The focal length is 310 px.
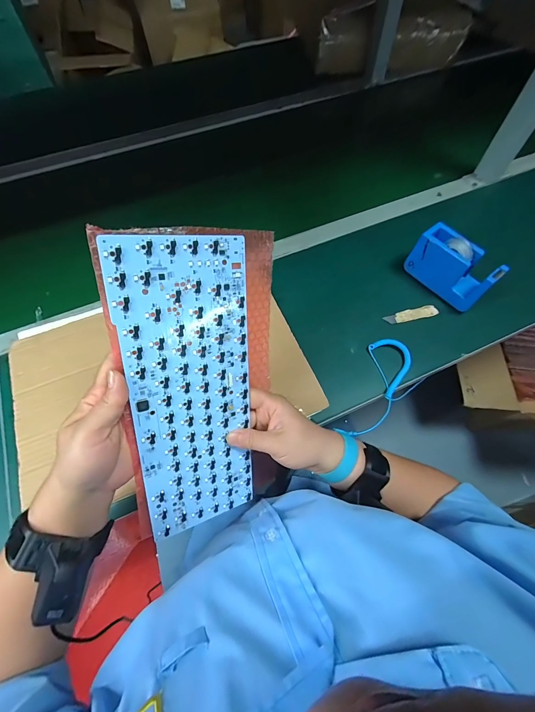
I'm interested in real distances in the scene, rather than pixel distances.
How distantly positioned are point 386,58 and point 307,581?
1.106m

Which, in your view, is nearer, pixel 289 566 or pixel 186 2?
pixel 289 566

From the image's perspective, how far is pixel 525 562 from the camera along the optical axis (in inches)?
8.72

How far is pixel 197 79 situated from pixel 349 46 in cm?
67.1

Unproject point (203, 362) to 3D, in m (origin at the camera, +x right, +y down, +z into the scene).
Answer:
(-0.062, 0.006, 0.304)

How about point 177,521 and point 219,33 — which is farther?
point 219,33

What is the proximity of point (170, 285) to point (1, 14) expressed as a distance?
242.0 cm

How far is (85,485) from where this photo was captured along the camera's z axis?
0.263 metres

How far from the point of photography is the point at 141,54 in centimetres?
174.9

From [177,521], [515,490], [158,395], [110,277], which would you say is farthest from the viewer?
[515,490]

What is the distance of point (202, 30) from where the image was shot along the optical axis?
1599mm

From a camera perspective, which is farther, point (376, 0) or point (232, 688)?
point (376, 0)

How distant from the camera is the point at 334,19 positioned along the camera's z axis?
2.453 ft

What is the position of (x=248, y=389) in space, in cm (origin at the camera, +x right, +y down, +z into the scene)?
(-2.0, 3.7, 34.0)

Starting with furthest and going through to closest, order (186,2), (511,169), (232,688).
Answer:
1. (186,2)
2. (511,169)
3. (232,688)

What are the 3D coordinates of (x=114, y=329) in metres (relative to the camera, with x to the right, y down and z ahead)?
(-0.126, -0.022, 0.256)

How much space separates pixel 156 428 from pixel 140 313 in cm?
11.3

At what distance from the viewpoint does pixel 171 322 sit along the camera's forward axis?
0.908 feet

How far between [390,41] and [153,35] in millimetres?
1702

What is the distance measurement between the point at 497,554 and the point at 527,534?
0.030 m

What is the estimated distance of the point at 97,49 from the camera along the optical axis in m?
1.586

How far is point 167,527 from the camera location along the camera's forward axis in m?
0.338

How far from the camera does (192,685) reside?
193mm
